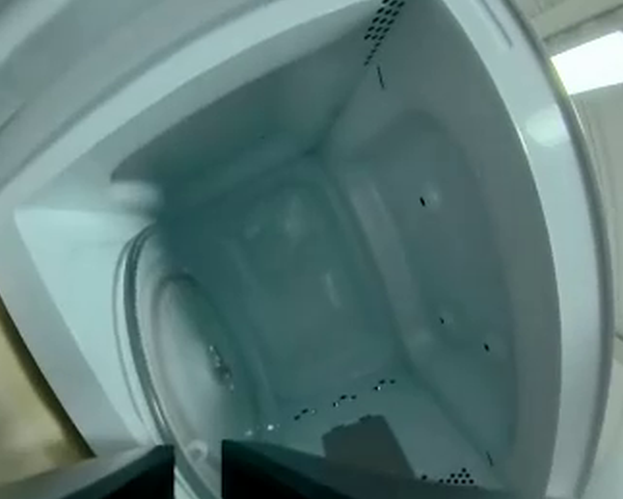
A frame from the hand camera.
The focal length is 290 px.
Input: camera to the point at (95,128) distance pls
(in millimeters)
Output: About 75 mm.
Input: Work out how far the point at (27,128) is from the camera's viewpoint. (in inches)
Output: It's about 2.2 in away.
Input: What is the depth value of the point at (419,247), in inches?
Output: About 10.1 in.
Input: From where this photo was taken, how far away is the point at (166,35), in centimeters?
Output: I'd say 6.5 cm.
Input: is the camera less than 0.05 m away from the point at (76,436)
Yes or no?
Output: no
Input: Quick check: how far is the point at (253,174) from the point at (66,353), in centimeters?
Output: The distance is about 26.2 cm.
